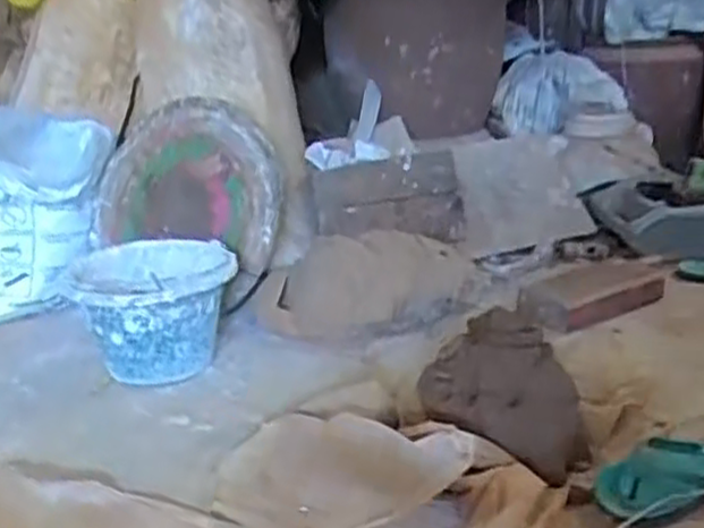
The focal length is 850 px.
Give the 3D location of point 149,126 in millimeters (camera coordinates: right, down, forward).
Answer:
(-358, -243, 1491)

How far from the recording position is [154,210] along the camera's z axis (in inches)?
58.10

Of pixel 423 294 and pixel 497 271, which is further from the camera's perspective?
pixel 497 271

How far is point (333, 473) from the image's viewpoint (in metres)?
0.919

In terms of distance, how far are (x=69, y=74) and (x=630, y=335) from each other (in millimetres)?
1267

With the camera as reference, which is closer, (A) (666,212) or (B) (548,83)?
(A) (666,212)

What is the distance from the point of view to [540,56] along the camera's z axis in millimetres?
2163

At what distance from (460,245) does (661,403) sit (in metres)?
0.589

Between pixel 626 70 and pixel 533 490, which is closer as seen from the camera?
pixel 533 490

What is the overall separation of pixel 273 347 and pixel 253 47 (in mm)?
647

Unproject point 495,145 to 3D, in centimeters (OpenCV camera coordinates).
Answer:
(30.6, -25.2, 180.9)

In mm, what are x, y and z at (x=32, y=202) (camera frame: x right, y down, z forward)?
(-544, -105, 1433)

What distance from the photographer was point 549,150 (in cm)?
189.2

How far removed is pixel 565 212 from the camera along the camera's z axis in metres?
1.726

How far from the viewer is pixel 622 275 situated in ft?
4.658

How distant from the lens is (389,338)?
1337 mm

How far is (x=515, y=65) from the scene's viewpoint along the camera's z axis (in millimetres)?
2190

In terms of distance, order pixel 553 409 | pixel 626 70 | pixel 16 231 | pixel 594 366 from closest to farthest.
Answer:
pixel 553 409 < pixel 594 366 < pixel 16 231 < pixel 626 70

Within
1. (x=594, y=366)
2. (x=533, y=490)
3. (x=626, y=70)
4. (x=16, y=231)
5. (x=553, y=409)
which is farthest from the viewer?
(x=626, y=70)

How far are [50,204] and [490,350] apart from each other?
0.844 meters

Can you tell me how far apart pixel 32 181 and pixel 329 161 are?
21.68 inches

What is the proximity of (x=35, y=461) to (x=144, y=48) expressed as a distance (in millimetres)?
871

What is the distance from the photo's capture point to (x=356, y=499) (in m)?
0.894
